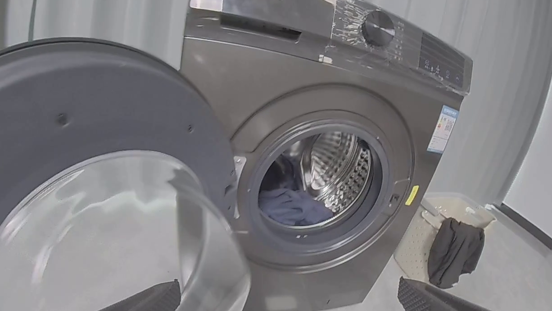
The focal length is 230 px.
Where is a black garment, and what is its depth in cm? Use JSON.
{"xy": [457, 246], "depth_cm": 70.5}
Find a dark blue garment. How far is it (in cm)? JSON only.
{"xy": [295, 208], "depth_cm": 62.6}
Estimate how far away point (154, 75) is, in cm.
16.9
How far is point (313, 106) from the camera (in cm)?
39.7
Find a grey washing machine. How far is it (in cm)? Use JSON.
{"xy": [337, 102], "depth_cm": 40.3}
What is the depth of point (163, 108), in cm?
19.0
